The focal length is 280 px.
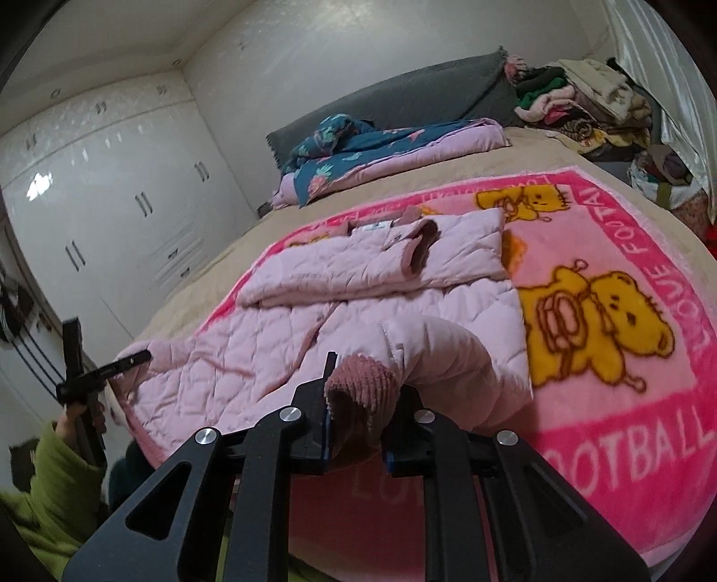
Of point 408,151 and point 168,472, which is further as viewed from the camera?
point 408,151

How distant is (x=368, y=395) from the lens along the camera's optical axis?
0.08m

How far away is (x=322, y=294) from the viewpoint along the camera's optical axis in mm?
448

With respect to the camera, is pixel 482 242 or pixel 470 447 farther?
pixel 482 242

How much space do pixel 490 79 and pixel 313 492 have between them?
7.296ft

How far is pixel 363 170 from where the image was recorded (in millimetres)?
1320

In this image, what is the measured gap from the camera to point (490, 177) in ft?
2.32

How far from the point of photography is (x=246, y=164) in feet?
8.32

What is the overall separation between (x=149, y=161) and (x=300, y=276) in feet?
8.12

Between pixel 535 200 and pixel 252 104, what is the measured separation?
2686 mm

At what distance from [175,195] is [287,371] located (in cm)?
251.6

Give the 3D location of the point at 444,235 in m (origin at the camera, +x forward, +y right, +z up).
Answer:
(0.413, 0.137, 0.091)

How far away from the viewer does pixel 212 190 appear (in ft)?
7.91

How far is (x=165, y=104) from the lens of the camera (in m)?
1.79

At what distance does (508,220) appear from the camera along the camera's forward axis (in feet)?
1.58

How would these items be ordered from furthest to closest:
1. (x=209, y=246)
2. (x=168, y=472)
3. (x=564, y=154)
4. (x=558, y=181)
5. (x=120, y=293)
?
(x=209, y=246) > (x=120, y=293) > (x=564, y=154) > (x=558, y=181) > (x=168, y=472)

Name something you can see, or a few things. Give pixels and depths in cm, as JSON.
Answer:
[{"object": "jacket", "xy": [340, 323], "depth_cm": 38.5}]

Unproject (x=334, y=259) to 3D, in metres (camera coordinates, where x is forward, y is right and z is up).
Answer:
(0.471, -0.040, 0.057)
